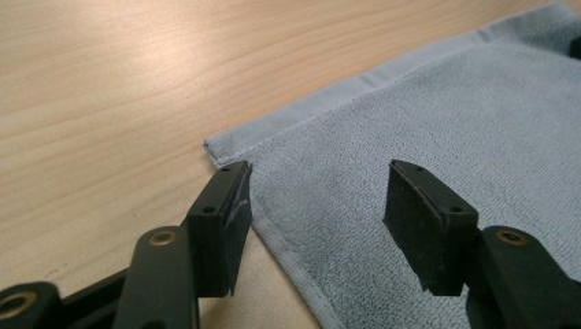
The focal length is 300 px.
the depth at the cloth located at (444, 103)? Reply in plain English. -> From the lens, the cloth located at (444, 103) is about 7.3 inches away.
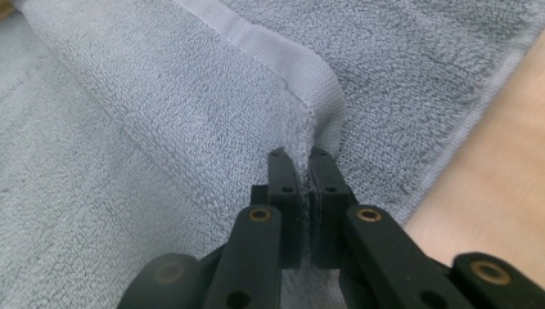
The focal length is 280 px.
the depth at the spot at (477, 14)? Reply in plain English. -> From the lens, the spot at (477, 14) is about 4.9 inches away.
